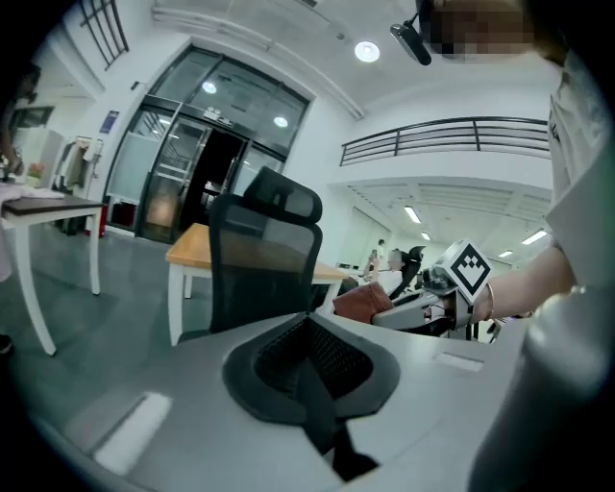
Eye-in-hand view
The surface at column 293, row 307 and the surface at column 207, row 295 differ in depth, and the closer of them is the surface at column 293, row 307.
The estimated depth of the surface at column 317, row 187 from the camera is eleven feet.
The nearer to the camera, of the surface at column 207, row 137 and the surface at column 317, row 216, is the surface at column 317, row 216.
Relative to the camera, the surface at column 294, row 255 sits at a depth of two feet.
